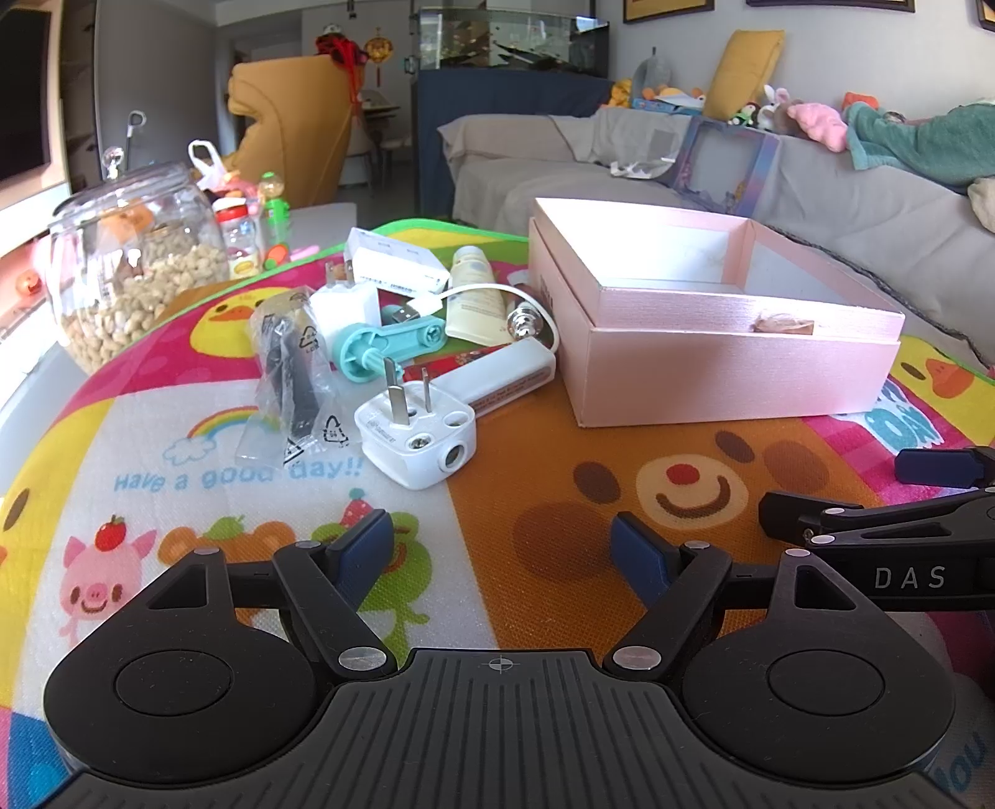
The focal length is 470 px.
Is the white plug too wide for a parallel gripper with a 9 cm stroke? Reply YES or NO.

NO

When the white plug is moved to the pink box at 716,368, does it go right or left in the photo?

Right

